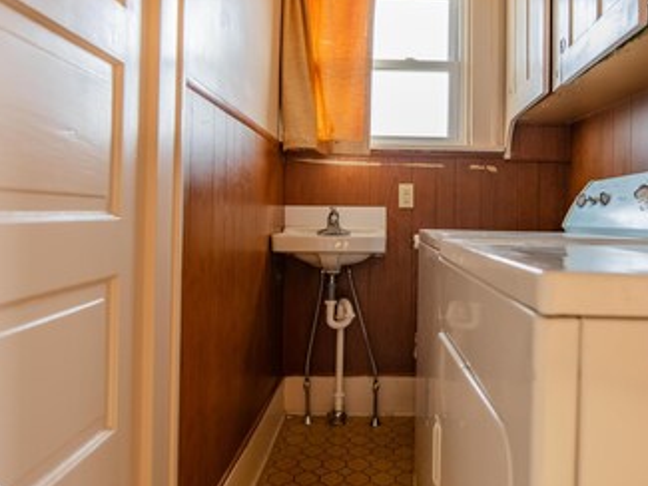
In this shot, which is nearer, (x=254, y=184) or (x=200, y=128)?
(x=200, y=128)

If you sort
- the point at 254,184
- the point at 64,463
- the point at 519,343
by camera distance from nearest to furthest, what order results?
the point at 519,343 < the point at 64,463 < the point at 254,184

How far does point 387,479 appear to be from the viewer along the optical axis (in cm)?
180

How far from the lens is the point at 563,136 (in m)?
2.06

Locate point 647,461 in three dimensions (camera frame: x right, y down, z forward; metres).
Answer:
(0.30, 0.20, 0.42)

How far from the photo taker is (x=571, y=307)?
42 cm

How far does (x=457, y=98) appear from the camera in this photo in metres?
2.23

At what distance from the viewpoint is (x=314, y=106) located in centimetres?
215

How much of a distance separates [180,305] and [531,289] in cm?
86

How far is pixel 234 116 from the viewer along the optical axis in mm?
1531

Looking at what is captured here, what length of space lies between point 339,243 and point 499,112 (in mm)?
1012

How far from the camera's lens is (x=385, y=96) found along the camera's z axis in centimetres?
232

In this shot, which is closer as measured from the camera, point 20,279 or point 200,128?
point 20,279

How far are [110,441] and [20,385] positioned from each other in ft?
0.92

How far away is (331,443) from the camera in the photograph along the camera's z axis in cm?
209

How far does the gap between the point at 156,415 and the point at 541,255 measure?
816mm

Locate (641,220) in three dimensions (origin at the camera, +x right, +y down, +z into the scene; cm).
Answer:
(84, -6, 113)

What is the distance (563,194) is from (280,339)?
150cm

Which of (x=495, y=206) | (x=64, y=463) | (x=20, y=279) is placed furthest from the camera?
(x=495, y=206)

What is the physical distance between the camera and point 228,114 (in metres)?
1.48

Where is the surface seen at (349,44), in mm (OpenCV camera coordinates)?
(135, -943, 2156)

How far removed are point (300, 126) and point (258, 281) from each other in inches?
28.8

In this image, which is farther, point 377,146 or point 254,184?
point 377,146
